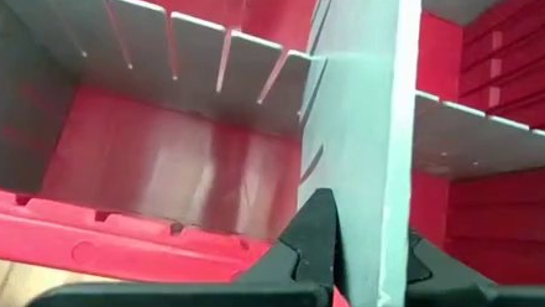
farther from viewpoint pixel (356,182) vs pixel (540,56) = Pixel (540,56).
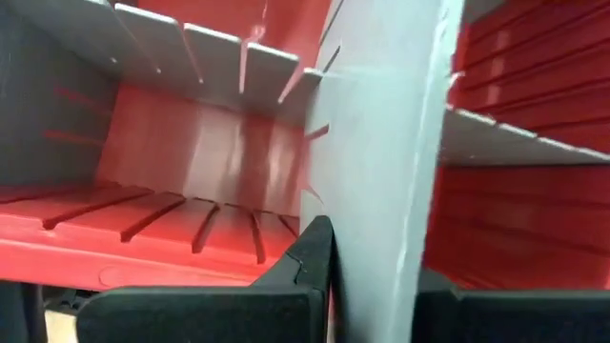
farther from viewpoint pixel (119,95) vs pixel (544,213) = Pixel (119,95).
